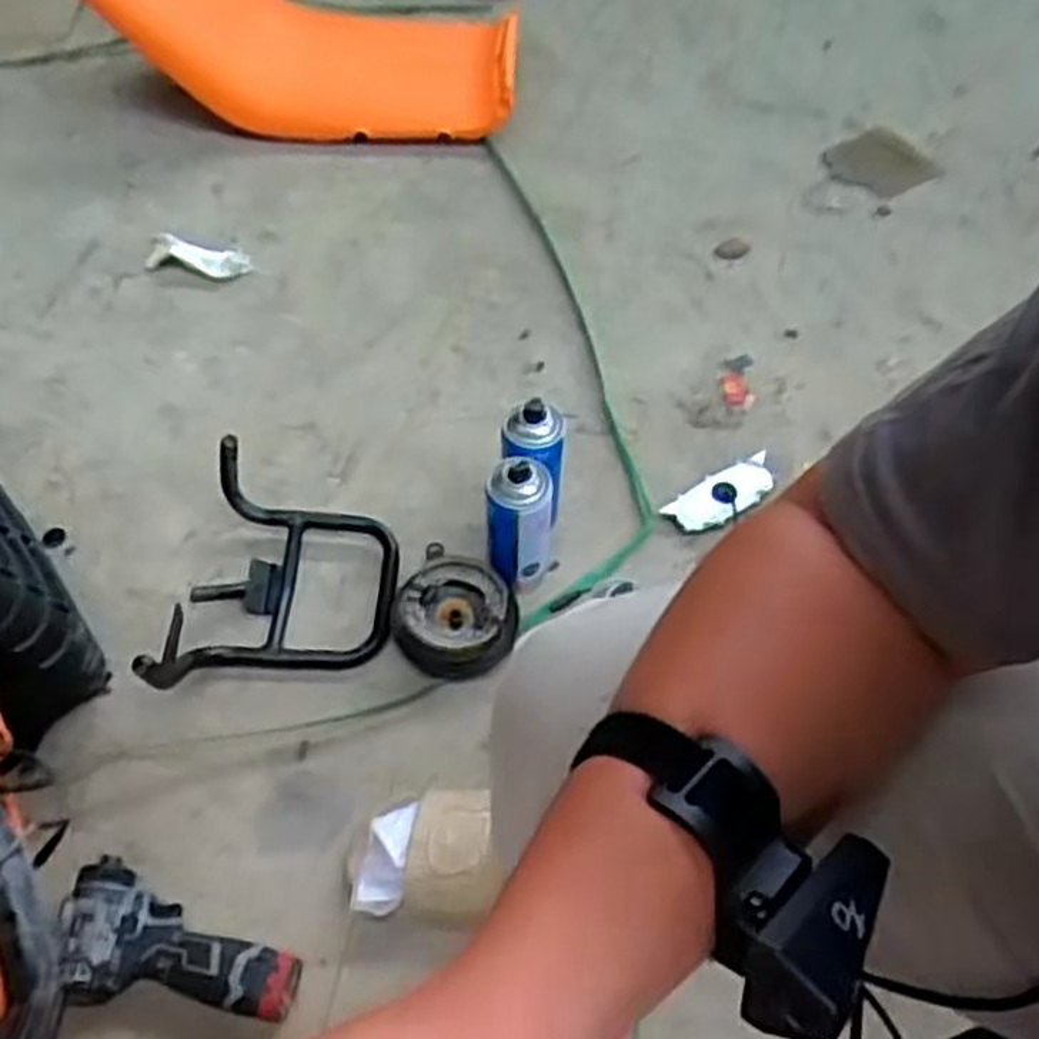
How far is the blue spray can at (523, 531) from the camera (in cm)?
104.6
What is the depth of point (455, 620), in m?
1.027
